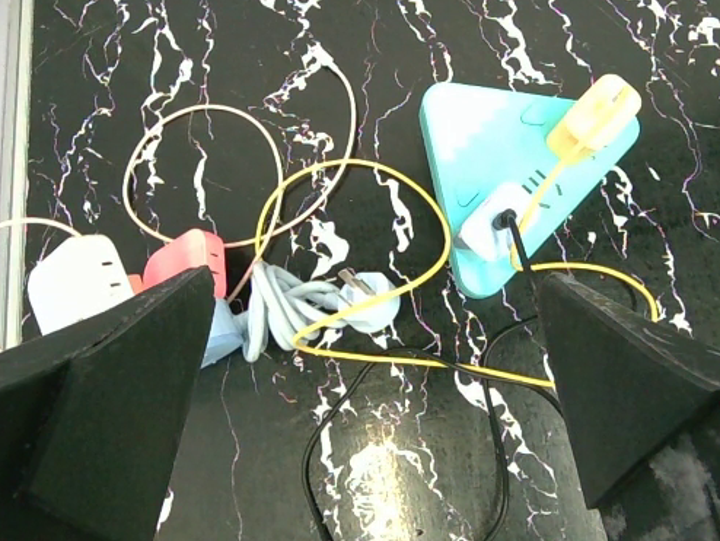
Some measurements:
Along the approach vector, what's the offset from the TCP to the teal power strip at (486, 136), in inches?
7.0 in
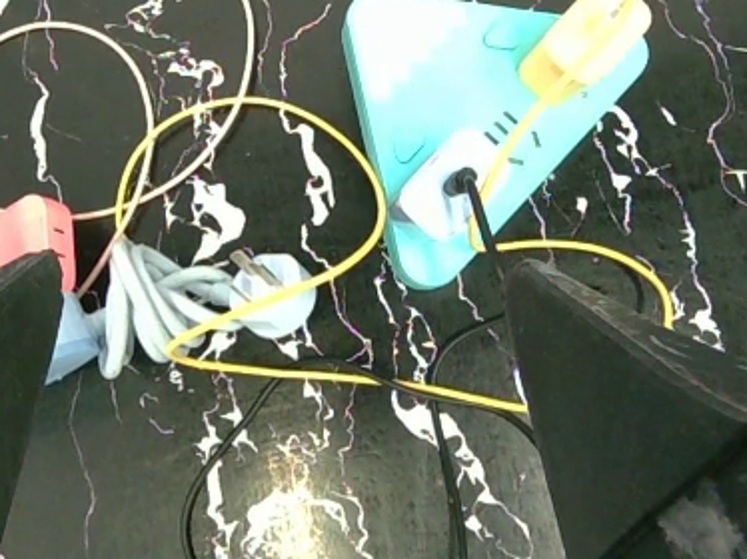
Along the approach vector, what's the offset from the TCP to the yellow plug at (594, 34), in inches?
5.9 in
